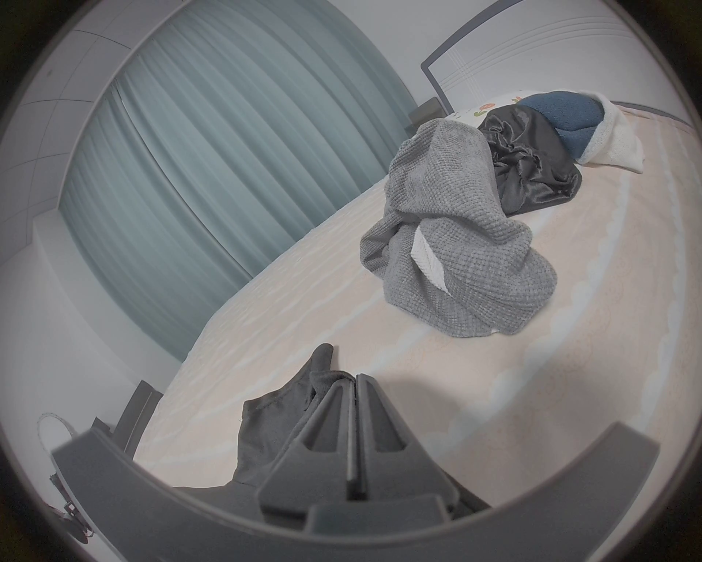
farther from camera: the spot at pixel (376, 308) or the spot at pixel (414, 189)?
spot at pixel (376, 308)
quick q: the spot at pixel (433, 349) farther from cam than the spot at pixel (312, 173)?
No
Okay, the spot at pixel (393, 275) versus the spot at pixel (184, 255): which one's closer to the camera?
spot at pixel (393, 275)
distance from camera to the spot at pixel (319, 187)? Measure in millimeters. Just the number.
1165
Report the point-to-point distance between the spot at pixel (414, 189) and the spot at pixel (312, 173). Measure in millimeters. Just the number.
1180
